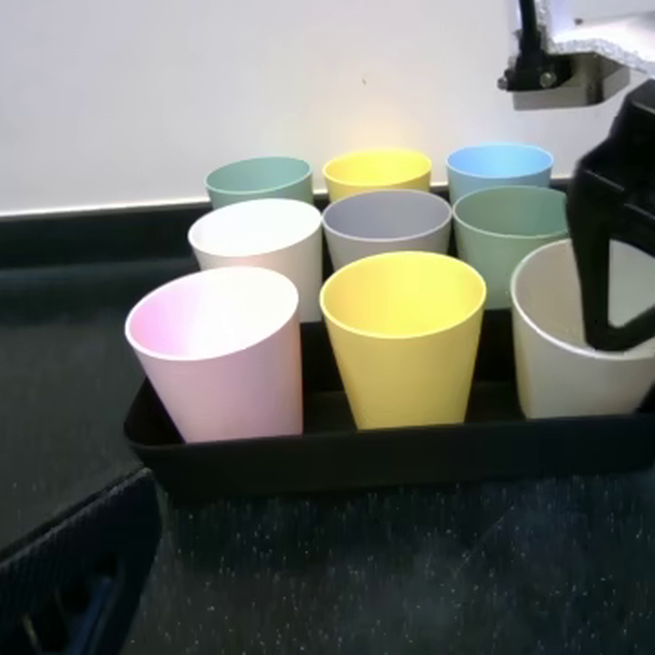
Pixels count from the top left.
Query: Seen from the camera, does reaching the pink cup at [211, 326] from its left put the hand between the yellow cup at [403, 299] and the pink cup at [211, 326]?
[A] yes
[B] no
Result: B
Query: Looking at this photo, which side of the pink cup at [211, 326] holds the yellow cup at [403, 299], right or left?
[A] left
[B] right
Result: B
